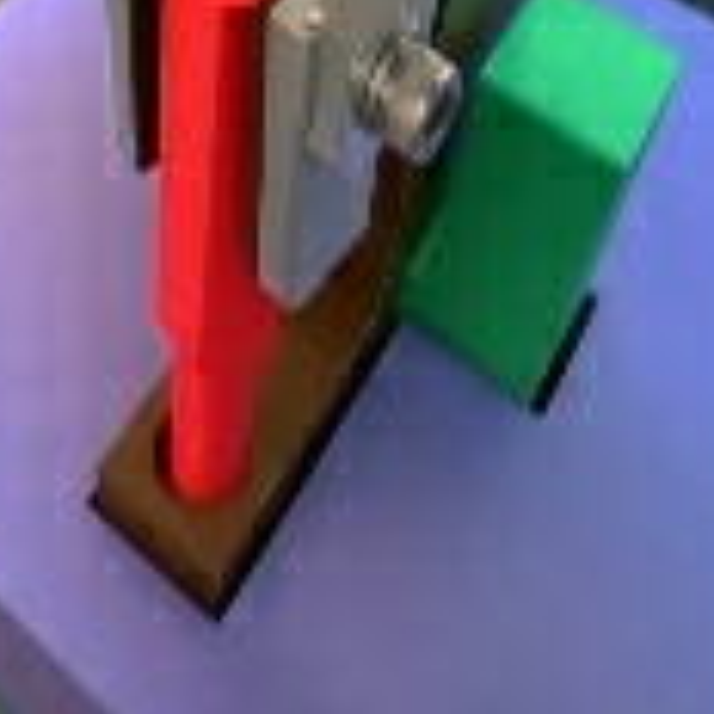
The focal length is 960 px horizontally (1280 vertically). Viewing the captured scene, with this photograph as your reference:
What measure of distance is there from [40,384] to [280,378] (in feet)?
0.172

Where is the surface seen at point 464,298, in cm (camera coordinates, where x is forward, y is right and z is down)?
(21.7, 2.3, -0.9)

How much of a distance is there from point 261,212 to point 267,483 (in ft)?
0.211

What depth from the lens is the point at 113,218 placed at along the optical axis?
0.227 metres

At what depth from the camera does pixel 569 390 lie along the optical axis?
22.8 centimetres

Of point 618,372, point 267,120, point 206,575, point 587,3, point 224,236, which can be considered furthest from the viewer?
point 618,372

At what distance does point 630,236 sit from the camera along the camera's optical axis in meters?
0.254

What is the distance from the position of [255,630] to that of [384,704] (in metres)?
0.026

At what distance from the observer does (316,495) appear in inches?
7.96

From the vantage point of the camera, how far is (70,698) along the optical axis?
0.182m

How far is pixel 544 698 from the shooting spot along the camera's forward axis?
0.191m

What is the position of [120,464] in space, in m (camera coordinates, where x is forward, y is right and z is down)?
(0.186, -0.047, 0.016)

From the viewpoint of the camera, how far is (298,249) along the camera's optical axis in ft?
0.446

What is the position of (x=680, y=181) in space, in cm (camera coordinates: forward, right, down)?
(26.7, 8.2, -3.4)

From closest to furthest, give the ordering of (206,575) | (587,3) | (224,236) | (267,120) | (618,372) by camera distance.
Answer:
(267,120)
(224,236)
(206,575)
(587,3)
(618,372)

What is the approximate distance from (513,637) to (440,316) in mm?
56

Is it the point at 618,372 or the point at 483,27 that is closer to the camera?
the point at 483,27

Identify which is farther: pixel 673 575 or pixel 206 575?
pixel 673 575

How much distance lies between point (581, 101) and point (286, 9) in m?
0.088

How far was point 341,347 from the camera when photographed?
0.684 ft

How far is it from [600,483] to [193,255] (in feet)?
0.354

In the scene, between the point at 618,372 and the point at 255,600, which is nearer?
the point at 255,600

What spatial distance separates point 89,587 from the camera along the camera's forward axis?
182 millimetres
